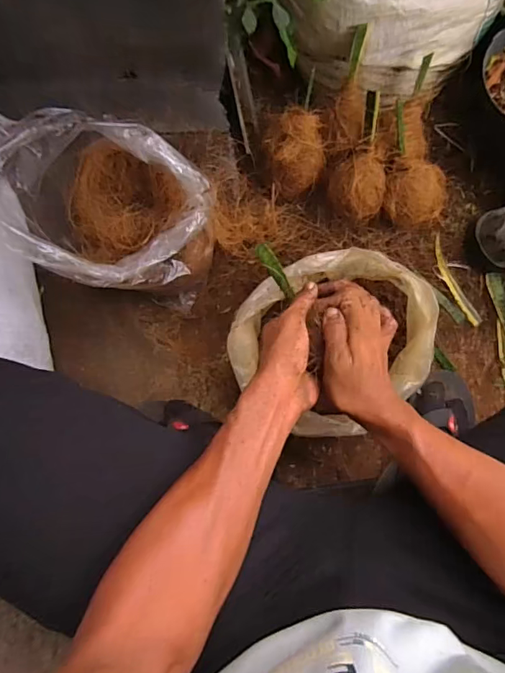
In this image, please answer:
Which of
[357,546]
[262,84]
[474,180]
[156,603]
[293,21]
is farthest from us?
[262,84]

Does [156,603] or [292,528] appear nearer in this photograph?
[156,603]

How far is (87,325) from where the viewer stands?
736mm

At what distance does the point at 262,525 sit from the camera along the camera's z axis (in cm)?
41.5

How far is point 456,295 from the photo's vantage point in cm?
72.8

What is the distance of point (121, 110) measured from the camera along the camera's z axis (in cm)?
71.9

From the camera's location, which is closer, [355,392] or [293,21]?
[355,392]

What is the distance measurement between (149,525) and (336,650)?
0.146 m

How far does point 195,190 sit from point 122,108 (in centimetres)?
24.6

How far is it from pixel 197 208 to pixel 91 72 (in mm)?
291

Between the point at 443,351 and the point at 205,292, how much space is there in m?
0.397

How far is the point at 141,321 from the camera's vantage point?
748mm

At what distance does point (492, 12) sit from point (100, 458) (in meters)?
0.815

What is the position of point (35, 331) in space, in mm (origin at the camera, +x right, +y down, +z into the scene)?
(-296, -8, 650)

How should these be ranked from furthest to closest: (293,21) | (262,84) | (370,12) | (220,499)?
1. (262,84)
2. (293,21)
3. (370,12)
4. (220,499)

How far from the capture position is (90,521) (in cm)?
43.0

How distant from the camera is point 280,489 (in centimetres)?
43.4

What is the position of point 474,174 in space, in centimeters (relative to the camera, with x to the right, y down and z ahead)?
(38.4, -27.9, 76.3)

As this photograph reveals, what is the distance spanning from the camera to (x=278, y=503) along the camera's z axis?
426 millimetres

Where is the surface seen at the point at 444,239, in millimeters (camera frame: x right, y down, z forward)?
(317, -160, 735)

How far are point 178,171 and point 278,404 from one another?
33.4 centimetres

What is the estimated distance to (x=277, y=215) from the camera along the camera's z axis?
72.2 cm

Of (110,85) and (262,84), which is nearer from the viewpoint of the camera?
(110,85)
